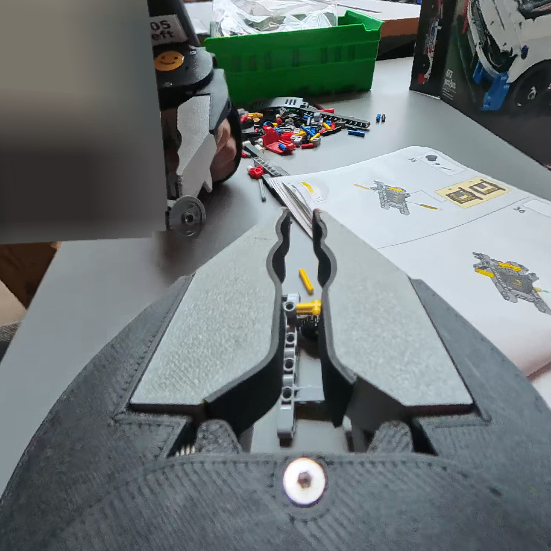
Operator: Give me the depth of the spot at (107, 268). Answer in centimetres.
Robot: approximately 29.2 centimetres
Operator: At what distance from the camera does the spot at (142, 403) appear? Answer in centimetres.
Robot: approximately 6.9 centimetres
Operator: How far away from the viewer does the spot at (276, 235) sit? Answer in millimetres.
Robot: approximately 114 millimetres
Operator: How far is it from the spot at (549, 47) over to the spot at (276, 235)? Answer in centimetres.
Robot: approximately 39.2 centimetres
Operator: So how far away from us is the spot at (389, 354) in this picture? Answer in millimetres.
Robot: approximately 74 millimetres
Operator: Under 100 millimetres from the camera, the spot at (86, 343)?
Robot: nope
